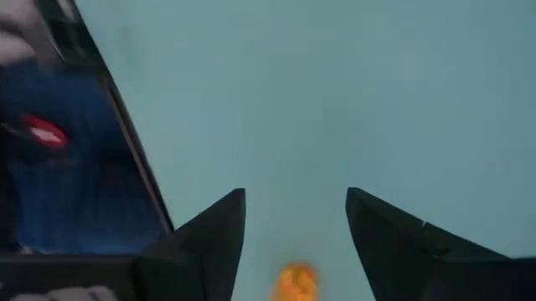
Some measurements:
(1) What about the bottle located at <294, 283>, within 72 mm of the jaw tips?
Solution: Nope
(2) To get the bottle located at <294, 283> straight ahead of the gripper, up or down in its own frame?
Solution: Down
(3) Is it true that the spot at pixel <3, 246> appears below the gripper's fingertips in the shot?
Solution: Yep
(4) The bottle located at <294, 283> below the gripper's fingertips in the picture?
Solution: Yep
